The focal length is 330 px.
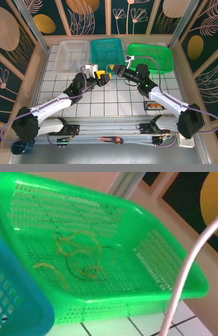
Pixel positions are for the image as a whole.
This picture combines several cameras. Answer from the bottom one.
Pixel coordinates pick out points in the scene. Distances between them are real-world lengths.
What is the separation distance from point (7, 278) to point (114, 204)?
0.36m

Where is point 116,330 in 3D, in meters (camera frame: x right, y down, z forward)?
(0.013, 0.122, 0.520)

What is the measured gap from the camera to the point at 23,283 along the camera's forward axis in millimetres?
340

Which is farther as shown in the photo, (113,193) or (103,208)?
(113,193)

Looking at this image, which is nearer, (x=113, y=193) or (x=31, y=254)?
(x=31, y=254)

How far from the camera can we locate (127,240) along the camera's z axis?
72.4cm

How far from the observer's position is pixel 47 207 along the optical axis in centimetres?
58.4

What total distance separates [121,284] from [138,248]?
128mm

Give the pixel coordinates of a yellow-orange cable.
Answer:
[78, 256]

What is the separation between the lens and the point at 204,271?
2.437 ft

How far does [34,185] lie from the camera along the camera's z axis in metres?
0.55

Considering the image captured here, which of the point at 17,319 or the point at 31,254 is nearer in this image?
the point at 17,319

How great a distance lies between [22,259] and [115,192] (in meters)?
0.53

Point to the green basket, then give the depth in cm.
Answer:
(148, 273), 68.6 cm

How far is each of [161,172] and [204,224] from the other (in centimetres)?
17.1

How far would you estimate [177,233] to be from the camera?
2.590 ft

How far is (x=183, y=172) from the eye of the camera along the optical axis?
0.77 metres

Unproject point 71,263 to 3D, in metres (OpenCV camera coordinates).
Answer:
(-0.064, 0.018, 0.585)

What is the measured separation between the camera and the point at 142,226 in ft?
2.33
